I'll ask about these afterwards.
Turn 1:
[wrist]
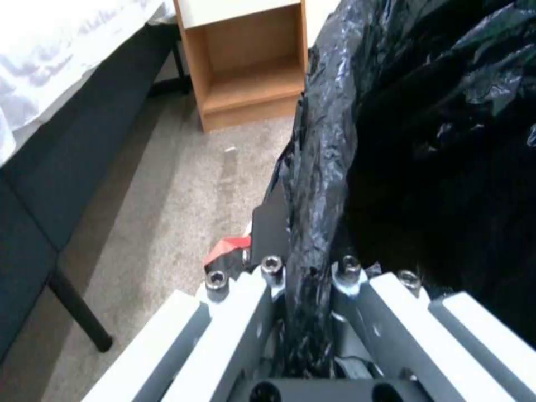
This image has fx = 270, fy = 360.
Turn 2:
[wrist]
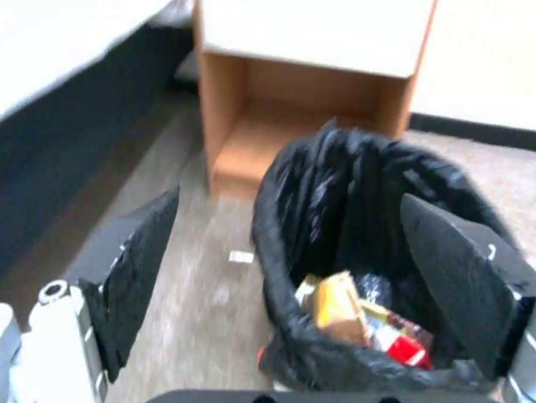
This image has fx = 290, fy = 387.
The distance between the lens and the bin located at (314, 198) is 390 millimetres.
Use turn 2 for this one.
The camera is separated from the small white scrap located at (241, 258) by 603 millimetres.
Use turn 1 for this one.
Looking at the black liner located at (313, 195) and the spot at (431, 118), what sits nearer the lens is the black liner located at (313, 195).
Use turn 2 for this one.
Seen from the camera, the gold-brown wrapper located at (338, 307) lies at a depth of 318 millimetres.
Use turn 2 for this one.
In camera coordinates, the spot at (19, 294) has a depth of 532 millimetres.
